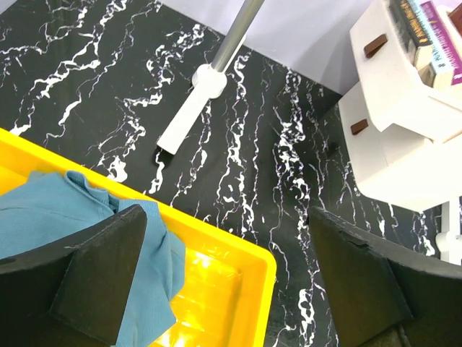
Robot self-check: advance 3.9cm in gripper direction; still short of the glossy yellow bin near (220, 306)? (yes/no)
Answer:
No
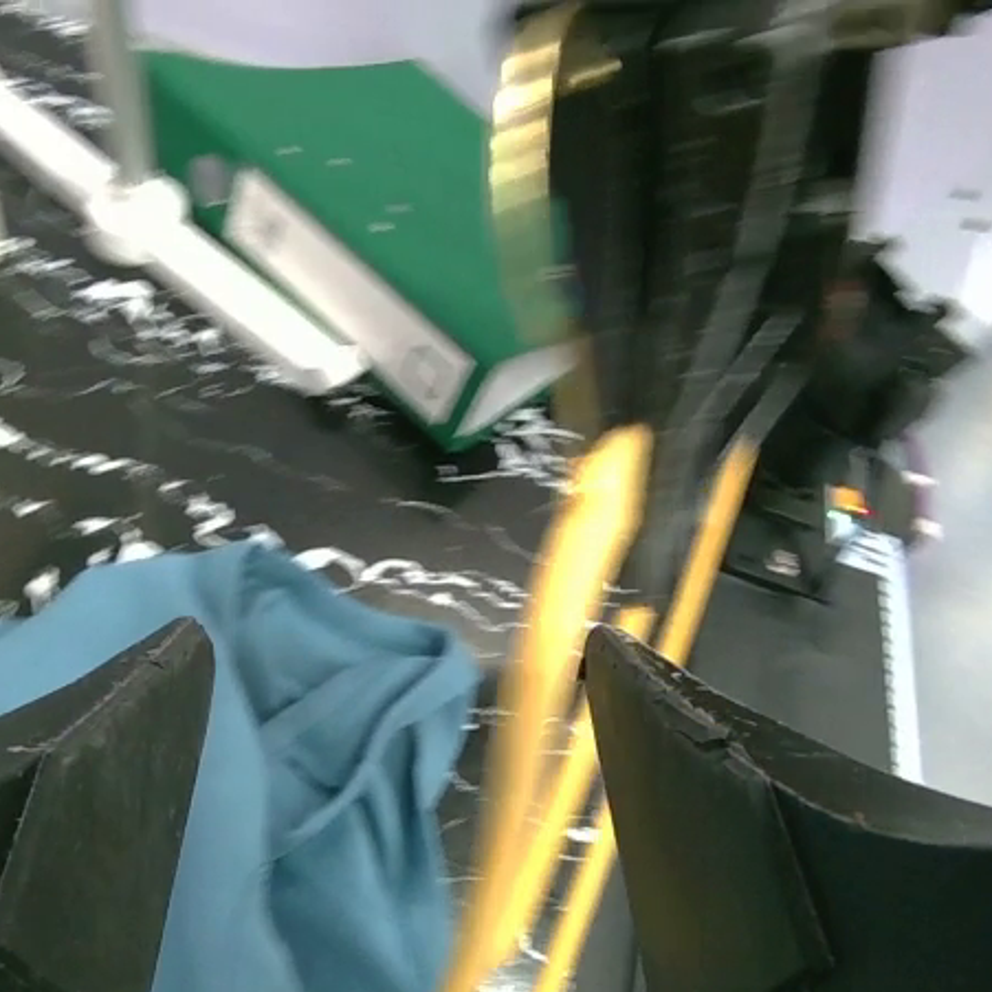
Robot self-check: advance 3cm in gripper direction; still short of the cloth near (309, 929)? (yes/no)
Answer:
No
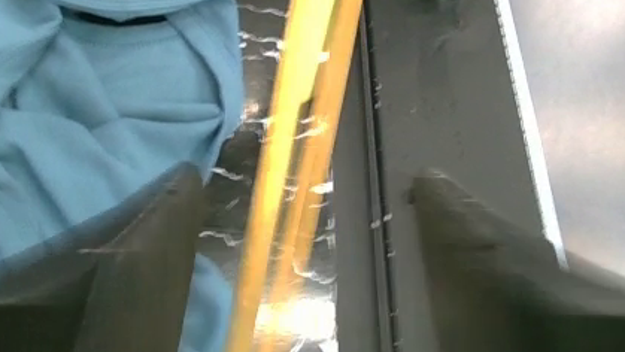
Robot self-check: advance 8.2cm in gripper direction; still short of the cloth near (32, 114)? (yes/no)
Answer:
Yes
